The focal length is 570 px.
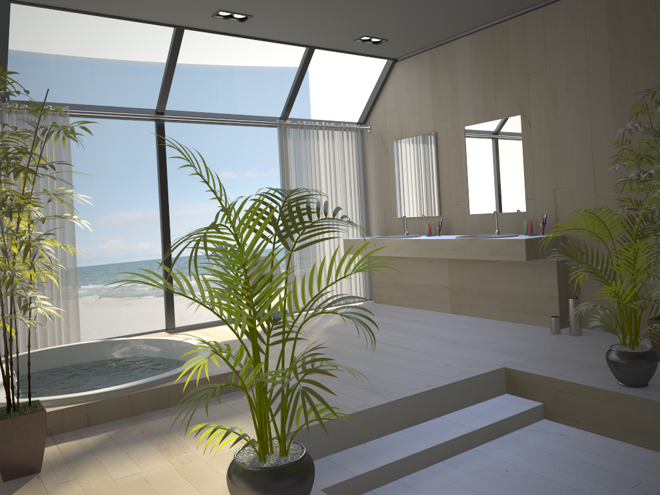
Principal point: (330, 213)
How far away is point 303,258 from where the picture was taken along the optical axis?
6.25 metres

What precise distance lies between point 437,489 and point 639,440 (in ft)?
3.86

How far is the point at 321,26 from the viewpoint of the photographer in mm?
5168

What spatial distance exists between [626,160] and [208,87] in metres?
13.8

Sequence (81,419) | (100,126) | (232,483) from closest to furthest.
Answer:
(232,483), (81,419), (100,126)

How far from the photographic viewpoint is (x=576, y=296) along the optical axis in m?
4.47

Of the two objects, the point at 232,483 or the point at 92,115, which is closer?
the point at 232,483

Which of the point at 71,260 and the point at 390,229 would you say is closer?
the point at 71,260

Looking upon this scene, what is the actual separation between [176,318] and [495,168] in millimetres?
12259

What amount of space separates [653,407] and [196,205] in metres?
14.1

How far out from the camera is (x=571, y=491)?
101 inches

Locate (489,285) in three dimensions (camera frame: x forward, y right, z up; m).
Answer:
(5.28, 1.48, -0.67)

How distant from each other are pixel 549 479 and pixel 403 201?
3.93m

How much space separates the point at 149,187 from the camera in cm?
1545

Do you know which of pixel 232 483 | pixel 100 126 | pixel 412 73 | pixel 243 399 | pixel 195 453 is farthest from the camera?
pixel 100 126

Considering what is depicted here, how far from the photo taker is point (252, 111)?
54.2 ft

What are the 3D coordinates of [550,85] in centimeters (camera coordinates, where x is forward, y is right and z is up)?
(484, 187, 108)

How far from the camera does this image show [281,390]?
1.64 meters

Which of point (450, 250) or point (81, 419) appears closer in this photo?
point (81, 419)

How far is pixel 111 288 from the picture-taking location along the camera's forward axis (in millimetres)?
14943

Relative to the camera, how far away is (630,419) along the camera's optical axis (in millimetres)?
3025

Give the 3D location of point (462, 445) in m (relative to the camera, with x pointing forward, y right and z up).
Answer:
(3.04, 0.71, -1.23)

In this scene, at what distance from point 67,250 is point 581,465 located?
4180 mm
